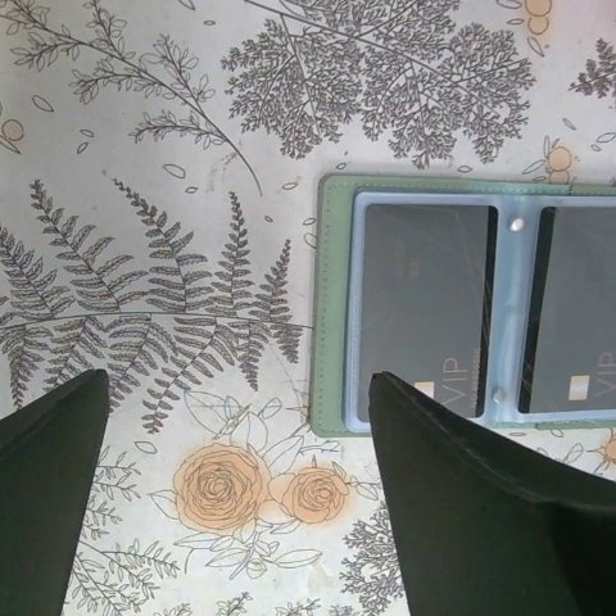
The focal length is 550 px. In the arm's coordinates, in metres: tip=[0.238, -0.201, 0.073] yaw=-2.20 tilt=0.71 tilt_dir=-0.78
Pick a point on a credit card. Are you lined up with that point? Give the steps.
Credit card: pixel (427, 247)
Going straight down, the gripper lands at: (218, 331)
Offset right in the picture: about 0.080 m
Offset up in the picture: about 0.033 m
Picture right, in the arm's axes = (cos(yaw), sin(yaw)) = (cos(-2.20), sin(-2.20)) = (-0.589, -0.808)
Picture up, in the arm's axes = (-sin(yaw), cos(yaw)) = (0.808, -0.589)
Move = offset right * picture right + offset up * picture up = 0.080 * (-0.589, -0.808) + 0.033 * (0.808, -0.589) = (-0.020, -0.084) m
Target = tip + move = (0.238, -0.201) + (-0.020, -0.084) = (0.218, -0.285) m
Length of the move = sqrt((-0.020)^2 + (-0.084)^2) = 0.086 m
Lined up (within 0.02 m)? 0.086 >= 0.02, so no
